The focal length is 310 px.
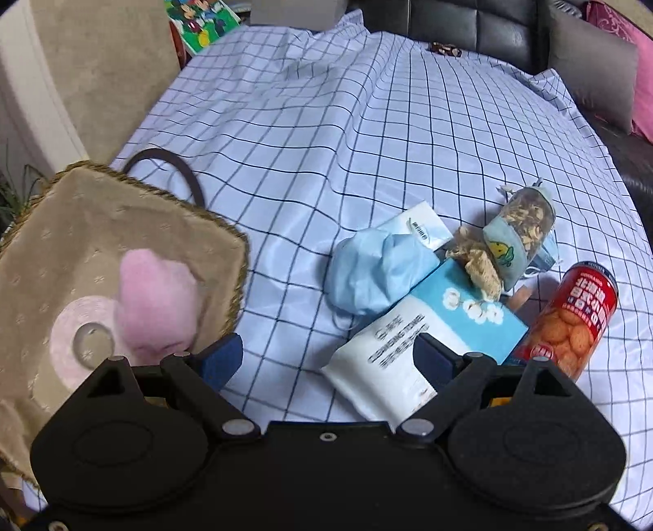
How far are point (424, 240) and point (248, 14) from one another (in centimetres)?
92.3

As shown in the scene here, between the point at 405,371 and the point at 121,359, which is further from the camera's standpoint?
the point at 405,371

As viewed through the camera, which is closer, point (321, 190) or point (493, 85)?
point (321, 190)

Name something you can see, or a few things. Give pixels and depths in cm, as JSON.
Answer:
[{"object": "basket", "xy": [229, 233], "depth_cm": 21.7}, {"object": "pink roll", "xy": [78, 339], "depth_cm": 19.1}]

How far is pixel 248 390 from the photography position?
238 millimetres

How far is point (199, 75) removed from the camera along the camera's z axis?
1.713ft

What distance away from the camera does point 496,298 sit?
236 mm

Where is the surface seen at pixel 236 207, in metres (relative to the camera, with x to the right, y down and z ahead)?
(-0.092, -0.059, 0.294)

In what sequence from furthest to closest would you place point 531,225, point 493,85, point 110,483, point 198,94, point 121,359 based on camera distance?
point 493,85 > point 198,94 > point 531,225 > point 121,359 > point 110,483

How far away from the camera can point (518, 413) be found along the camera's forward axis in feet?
0.18

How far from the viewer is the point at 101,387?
0.07 meters

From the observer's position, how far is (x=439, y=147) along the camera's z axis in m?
0.37

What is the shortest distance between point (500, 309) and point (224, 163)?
317 millimetres

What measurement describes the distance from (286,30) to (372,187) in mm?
489

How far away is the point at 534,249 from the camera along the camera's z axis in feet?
0.81

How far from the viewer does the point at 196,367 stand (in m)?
0.10

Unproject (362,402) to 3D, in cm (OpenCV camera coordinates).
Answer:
(2.5, 10.1, 21.0)

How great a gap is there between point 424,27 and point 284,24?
573 millimetres
